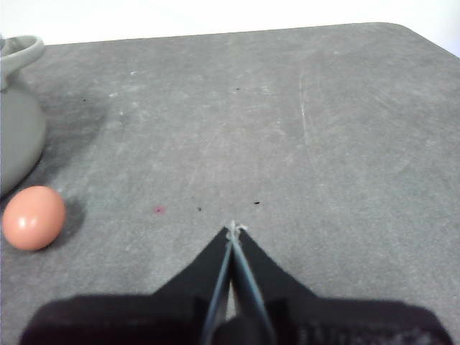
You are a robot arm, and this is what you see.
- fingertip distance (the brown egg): 18.8 centimeters
